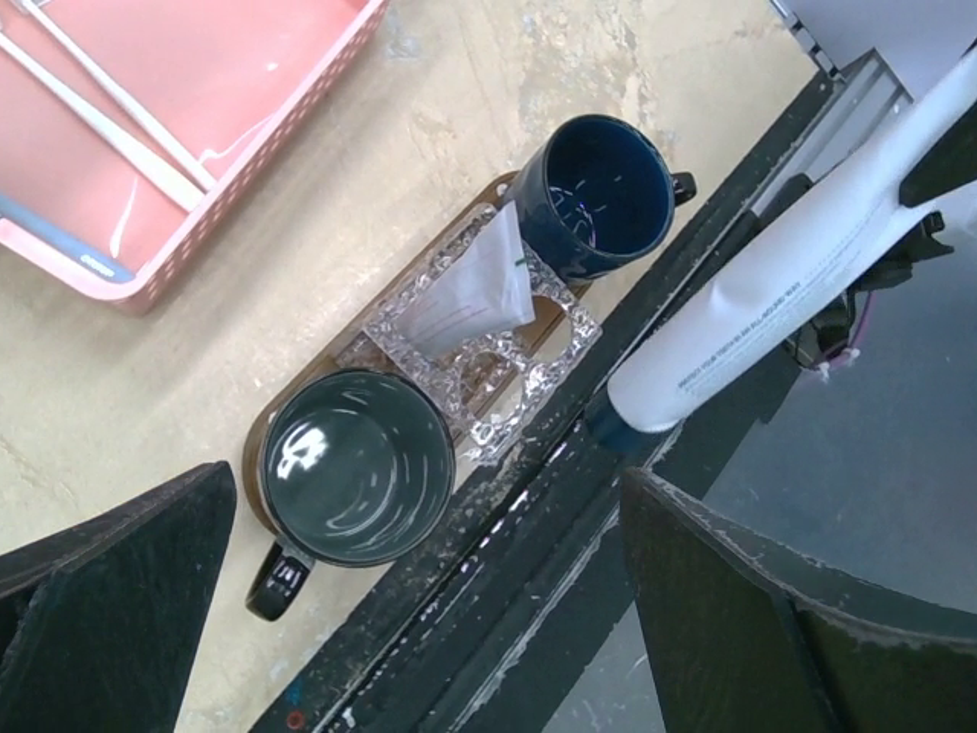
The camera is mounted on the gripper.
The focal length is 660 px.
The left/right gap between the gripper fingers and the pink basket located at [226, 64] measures 143 mm to the left.
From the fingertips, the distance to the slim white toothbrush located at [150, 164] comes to 335 mm.
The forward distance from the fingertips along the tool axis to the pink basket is 350 mm.
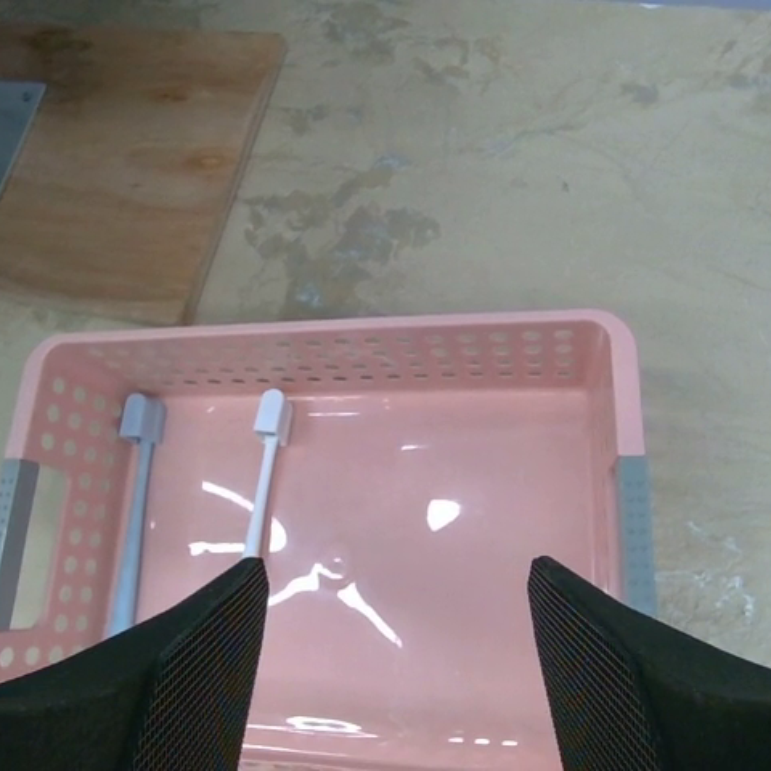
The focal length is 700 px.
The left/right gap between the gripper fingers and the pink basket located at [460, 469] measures 32 mm to the right.
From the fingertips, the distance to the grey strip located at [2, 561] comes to 258 mm.
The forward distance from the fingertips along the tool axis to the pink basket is 166 mm.
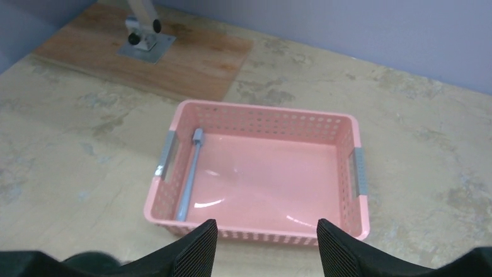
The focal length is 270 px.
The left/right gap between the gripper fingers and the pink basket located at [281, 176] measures 22 mm to the right.
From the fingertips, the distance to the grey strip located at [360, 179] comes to 278 mm.
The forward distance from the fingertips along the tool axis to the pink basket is 247 mm.
